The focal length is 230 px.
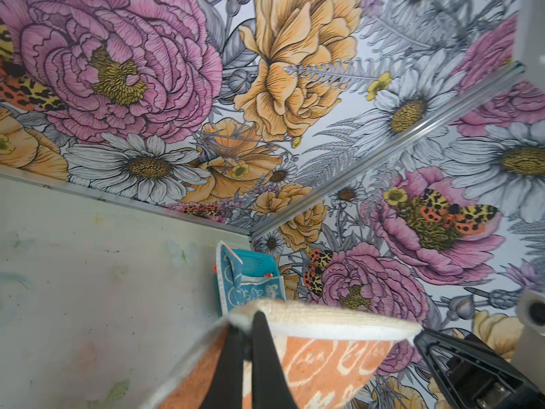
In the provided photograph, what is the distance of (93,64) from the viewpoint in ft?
1.160

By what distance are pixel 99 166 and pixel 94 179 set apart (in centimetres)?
5.3

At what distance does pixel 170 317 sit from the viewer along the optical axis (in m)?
0.566

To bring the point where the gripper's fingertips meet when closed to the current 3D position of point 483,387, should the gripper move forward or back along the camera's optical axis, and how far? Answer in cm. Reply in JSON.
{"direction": "forward", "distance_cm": 14.4}

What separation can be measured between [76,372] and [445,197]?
3.070ft

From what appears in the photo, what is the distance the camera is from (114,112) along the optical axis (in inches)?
16.89

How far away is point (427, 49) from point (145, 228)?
81.8 centimetres

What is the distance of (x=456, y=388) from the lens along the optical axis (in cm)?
24.9

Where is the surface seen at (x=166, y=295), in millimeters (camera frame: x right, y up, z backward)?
(-281, -222, -583)

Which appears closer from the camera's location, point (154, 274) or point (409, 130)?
point (154, 274)

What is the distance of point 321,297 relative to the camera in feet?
2.761

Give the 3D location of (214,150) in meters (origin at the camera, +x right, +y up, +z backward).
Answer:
(-0.157, 0.135, -0.594)

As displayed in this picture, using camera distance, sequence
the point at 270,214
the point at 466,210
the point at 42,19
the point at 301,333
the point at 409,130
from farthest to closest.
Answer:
the point at 270,214, the point at 409,130, the point at 466,210, the point at 42,19, the point at 301,333

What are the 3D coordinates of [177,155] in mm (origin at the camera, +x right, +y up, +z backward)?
(-247, 119, -569)

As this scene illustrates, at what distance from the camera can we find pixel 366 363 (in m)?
0.225

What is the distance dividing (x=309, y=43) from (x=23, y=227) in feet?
2.166

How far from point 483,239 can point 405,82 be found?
1.363 feet

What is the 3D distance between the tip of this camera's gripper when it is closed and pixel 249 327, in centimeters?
0.8

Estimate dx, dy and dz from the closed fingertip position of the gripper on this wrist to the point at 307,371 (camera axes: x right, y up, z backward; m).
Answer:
(0.034, -0.059, -0.069)

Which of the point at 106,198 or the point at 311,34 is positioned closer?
the point at 311,34

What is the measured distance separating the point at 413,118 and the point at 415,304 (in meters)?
0.501

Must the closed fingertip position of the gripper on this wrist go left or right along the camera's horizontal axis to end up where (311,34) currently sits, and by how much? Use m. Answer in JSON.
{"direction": "right", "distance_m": 0.083}

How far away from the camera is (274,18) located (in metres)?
0.396

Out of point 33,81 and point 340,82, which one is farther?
point 340,82

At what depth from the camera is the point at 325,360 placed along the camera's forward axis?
17.7 centimetres

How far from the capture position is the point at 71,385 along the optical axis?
0.373m

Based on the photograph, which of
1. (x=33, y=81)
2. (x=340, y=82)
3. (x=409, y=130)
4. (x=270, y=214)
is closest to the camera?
(x=33, y=81)
